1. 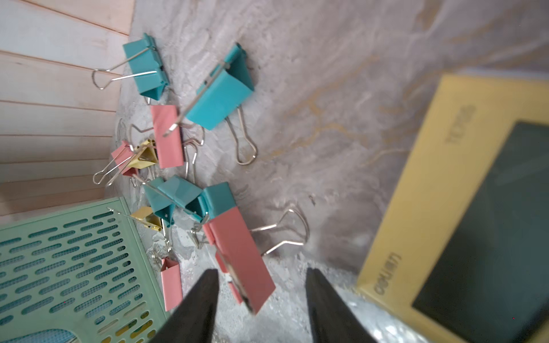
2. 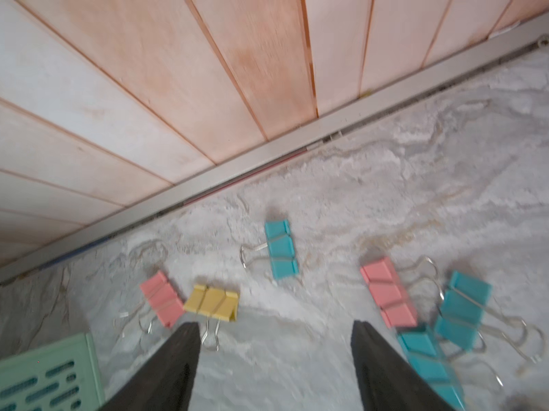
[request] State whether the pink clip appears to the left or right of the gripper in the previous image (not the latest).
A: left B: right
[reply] A
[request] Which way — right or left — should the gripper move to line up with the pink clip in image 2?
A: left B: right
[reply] B
